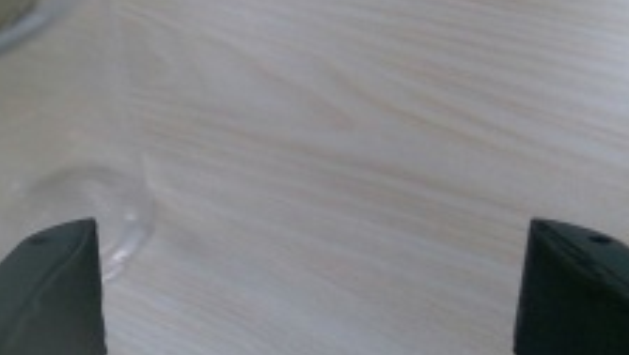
Prompt: depth of the spot at pixel (x=145, y=218)
A: 7.5 in B: 15.7 in
Response: A

Prompt: The spot at pixel (x=179, y=305) or the spot at pixel (x=176, y=142), farther from camera?
A: the spot at pixel (x=179, y=305) B: the spot at pixel (x=176, y=142)
Response: B

Prompt: Is the spot at pixel (x=531, y=32) located more distant from the camera compared to the spot at pixel (x=602, y=176)?
A: No B: Yes
Response: B

Prompt: Quick one: depth of the spot at pixel (x=308, y=308)?
A: 7.0 in B: 13.0 in C: 3.8 in
Response: A

Prompt: What's the range from the camera to the spot at pixel (x=435, y=116)?
A: 8.7 in B: 4.5 in
Response: A

